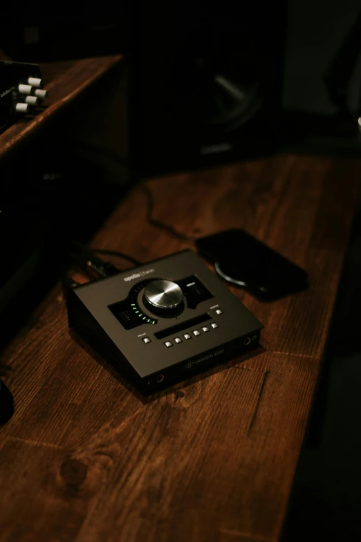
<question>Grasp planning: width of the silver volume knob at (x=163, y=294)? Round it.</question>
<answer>Looks like 4 centimeters.</answer>
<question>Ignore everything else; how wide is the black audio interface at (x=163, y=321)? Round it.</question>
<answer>Just about 13 centimeters.</answer>
